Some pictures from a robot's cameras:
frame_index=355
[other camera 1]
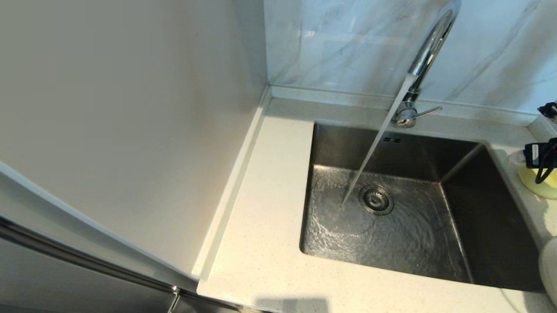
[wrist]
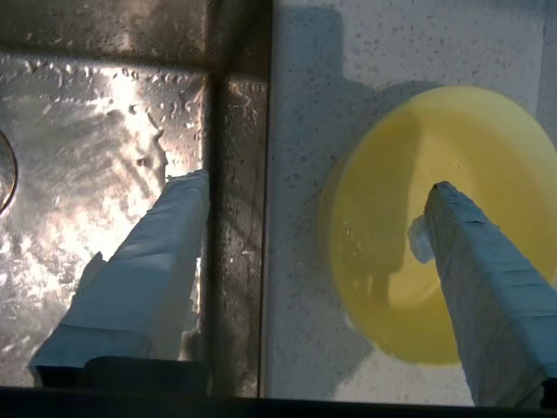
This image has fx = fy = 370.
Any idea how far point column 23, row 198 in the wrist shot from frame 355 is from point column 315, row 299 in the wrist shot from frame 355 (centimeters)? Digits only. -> 32.4
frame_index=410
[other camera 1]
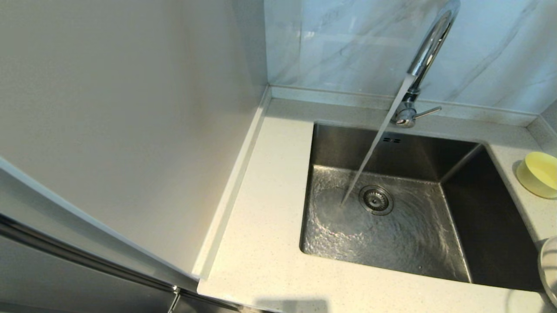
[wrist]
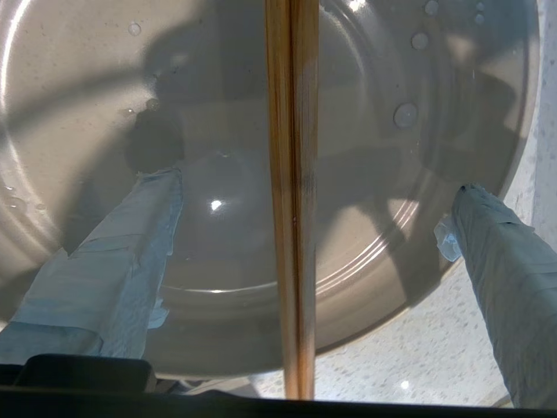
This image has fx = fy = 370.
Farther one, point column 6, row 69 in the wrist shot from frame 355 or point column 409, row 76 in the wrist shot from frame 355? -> point column 6, row 69 in the wrist shot from frame 355
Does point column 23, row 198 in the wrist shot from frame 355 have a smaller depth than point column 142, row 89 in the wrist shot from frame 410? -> No
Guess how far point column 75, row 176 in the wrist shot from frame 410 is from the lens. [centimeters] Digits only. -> 14.0
